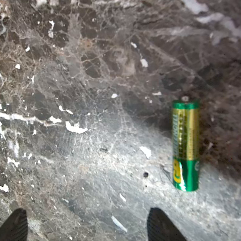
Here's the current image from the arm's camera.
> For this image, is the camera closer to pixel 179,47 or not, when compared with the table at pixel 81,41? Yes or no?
yes
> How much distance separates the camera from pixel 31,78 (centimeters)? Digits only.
17.0
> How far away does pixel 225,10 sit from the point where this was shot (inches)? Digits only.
4.4
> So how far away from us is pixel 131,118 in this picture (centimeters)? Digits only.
14.2
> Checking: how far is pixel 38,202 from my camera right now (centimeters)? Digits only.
19.9
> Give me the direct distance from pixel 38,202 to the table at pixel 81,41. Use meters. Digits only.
0.152
